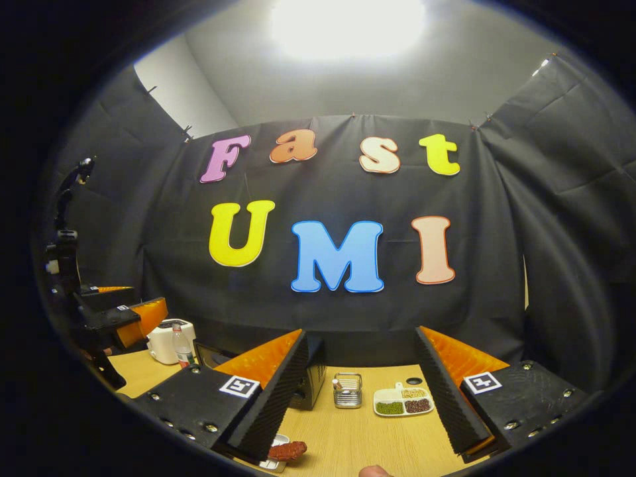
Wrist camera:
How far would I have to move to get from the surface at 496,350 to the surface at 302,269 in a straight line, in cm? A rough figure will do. Just about 85 centimeters.
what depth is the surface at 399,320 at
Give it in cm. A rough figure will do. Maybe 64 centimeters.
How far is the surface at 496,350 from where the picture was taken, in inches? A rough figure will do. About 19 inches from the camera.
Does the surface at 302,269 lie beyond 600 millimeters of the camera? Yep
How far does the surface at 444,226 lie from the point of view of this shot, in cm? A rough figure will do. Its depth is about 69 centimeters.
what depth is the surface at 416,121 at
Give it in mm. Roughly 876 millimeters from the viewpoint.
